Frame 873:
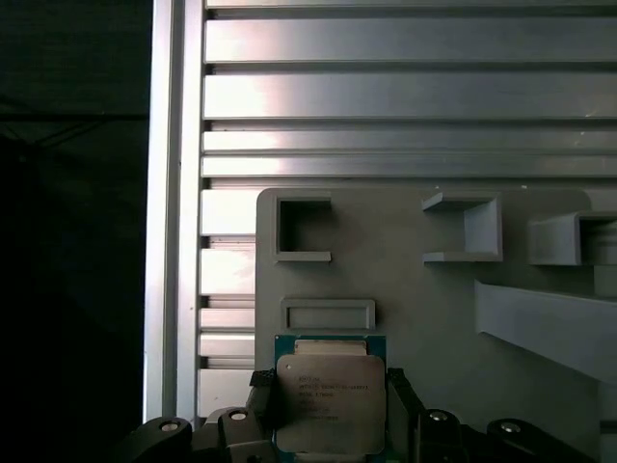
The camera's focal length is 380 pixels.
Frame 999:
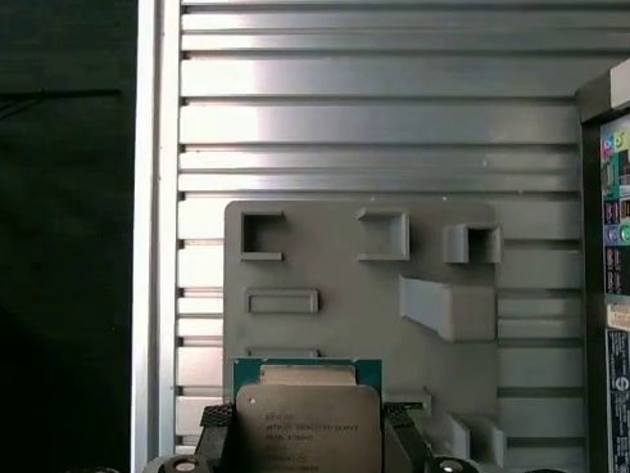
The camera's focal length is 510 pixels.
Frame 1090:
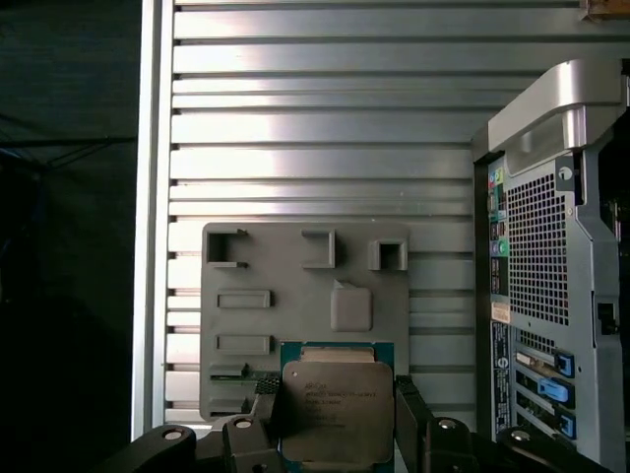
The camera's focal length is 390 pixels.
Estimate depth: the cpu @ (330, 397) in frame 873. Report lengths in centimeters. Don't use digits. Fifteen centimetres.
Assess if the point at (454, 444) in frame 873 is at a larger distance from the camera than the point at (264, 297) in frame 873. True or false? False.
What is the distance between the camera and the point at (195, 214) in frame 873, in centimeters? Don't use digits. Twenty-six centimetres.
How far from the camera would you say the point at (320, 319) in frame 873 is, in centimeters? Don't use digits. Twenty-four centimetres.
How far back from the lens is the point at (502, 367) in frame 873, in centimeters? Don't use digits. Twenty-four centimetres.
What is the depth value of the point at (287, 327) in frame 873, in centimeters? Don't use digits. Twenty-four centimetres.
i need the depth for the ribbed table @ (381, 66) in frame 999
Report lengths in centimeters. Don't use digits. Forty-three centimetres.
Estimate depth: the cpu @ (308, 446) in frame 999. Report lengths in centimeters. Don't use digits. Fifteen centimetres.
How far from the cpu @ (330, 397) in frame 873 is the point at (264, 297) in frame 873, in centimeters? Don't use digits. Eleven centimetres.
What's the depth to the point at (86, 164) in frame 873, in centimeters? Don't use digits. One hundred thirteen centimetres.
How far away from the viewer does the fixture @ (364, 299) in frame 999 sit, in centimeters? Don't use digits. Forty-one centimetres.
